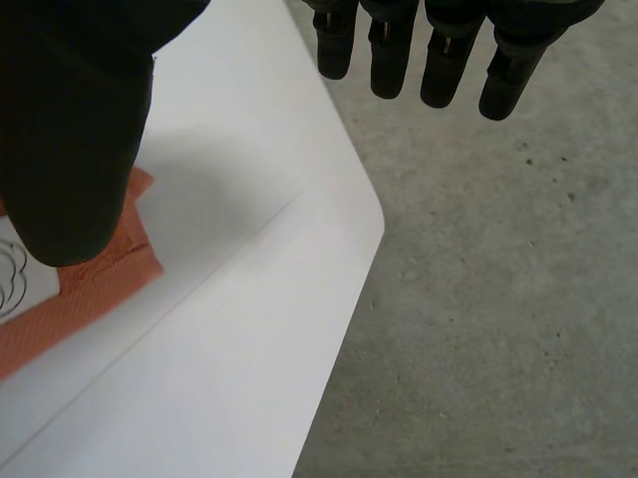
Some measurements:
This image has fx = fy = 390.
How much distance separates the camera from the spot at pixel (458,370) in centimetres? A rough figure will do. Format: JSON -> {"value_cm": 69}
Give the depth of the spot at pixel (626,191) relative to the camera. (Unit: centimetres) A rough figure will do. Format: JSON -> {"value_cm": 50}
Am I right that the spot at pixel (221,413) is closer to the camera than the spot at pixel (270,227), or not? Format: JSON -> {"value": true}
